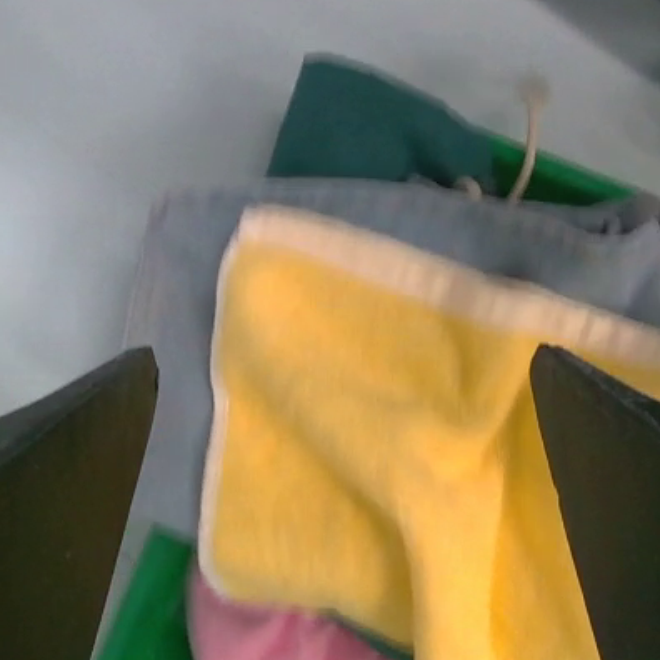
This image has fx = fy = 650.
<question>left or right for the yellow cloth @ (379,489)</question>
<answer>right</answer>
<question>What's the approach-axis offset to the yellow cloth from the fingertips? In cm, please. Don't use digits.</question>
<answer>two centimetres</answer>
